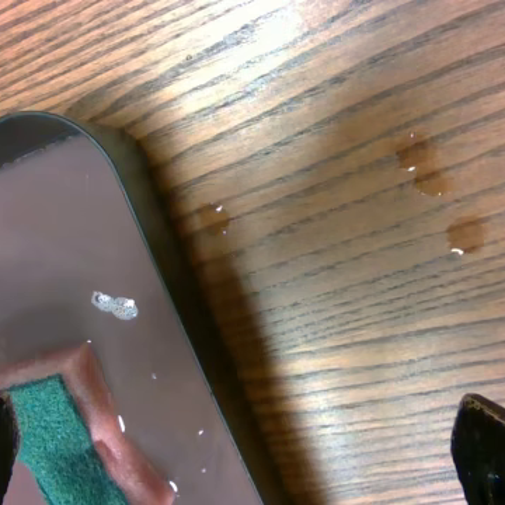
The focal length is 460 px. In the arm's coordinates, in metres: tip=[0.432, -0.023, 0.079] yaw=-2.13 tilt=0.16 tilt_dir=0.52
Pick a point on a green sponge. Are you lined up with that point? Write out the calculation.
Green sponge: at (58, 455)
Where the gripper would land: (266, 267)
Offset right in the picture ≈ -0.090 m
Offset up in the picture ≈ -0.092 m
Picture right, in the arm's axes = (cos(yaw), sin(yaw)) = (cos(-2.13), sin(-2.13)) = (-0.531, -0.848)
Picture up, in the arm's axes = (-sin(yaw), cos(yaw)) = (0.848, -0.531)
Move = offset right × picture right + offset up × picture up = -0.090 × (-0.531, -0.848) + (-0.092) × (0.848, -0.531) = (-0.030, 0.125) m
New position = tip + move = (0.432, -0.023) + (-0.030, 0.125) = (0.402, 0.102) m
Distance to move = √((-0.030)² + 0.125²) = 0.129 m
Lined up (within 0.02 m)? 0.129 ≥ 0.02, so no
